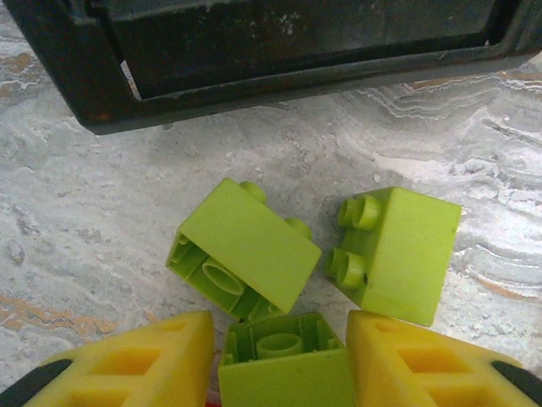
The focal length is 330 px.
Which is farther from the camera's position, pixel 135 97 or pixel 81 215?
pixel 81 215

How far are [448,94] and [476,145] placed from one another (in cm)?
2.1

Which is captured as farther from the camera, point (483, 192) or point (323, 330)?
point (483, 192)

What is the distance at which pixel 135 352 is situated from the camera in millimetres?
70

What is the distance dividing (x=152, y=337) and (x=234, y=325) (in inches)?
1.37

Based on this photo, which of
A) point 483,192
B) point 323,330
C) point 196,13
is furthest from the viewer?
point 483,192

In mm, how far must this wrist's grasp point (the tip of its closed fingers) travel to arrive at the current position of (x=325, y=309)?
24

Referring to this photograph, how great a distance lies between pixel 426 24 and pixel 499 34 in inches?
0.85

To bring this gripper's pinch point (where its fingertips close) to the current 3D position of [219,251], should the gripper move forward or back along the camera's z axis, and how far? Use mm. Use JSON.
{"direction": "back", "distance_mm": 18}

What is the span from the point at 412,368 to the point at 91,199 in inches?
4.07

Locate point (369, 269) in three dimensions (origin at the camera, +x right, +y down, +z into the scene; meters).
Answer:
(0.023, 0.016, 0.082)

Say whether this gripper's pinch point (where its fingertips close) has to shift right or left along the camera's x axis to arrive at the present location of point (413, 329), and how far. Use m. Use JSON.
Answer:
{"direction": "right", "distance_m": 0.030}

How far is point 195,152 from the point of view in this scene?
0.11m

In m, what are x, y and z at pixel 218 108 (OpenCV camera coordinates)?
(-0.014, -0.023, 0.082)

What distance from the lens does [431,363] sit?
0.230ft

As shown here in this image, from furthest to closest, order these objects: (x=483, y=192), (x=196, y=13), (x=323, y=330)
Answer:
(x=483, y=192) > (x=323, y=330) > (x=196, y=13)

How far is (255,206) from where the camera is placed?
8.3 cm

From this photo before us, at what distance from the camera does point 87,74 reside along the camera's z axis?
2.72 inches

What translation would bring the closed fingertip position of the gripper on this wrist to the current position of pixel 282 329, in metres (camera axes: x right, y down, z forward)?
(0.001, 0.004, 0.009)

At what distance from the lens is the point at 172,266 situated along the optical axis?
9.7 centimetres

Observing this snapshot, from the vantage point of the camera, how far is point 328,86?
84 millimetres

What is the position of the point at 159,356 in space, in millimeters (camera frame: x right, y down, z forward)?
(-24, 31, 67)

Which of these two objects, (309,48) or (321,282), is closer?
(309,48)

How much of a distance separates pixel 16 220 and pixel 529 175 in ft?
0.58

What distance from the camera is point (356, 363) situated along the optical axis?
0.08 metres

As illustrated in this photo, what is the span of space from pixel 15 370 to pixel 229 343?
71mm

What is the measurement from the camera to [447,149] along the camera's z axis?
11.7 cm
